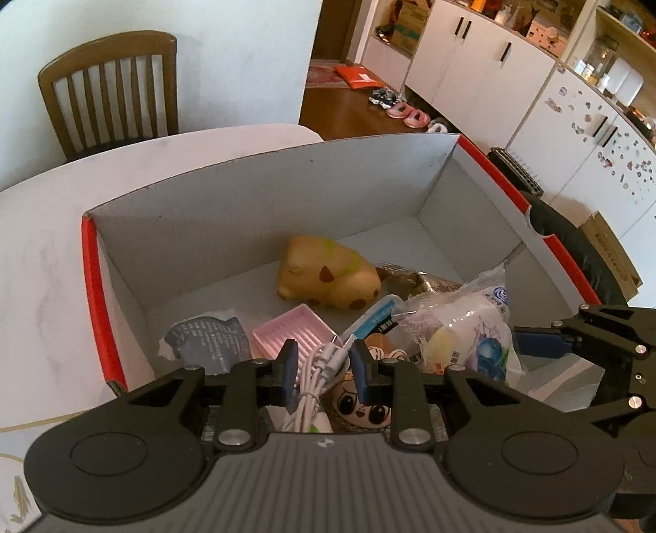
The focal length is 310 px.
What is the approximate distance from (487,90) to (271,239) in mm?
1907

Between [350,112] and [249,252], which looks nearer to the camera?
[249,252]

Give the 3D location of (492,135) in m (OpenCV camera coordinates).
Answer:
(1.020, -0.833, 1.520)

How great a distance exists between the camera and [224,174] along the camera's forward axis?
15.3 centimetres

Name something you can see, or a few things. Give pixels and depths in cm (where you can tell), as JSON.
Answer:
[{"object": "pale marbled worktop", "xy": [45, 267]}, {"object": "tan spotted soft toy", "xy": [324, 275], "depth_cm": 20.2}, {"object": "cardboard box", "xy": [263, 193], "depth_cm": 18.0}, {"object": "dark printed pouch", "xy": [209, 340], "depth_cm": 14.4}, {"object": "coiled white cable", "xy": [314, 383]}, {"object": "pink ridged tray", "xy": [293, 332]}]

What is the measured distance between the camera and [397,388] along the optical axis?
84mm

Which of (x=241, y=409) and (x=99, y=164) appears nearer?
(x=241, y=409)

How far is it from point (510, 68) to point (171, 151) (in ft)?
6.056

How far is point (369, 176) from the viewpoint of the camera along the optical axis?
0.724ft

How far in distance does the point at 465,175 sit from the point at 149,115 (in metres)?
0.926

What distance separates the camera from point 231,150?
0.318 metres

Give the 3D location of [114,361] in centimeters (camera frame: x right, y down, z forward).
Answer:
(-7.8, 3.3, 9.1)

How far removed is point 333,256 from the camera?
0.206 m

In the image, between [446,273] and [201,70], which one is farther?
[201,70]

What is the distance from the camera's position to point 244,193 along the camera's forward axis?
0.171 m

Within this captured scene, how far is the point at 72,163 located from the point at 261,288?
30.7cm

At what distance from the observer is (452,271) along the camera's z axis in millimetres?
284

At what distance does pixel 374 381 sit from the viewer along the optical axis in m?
0.097
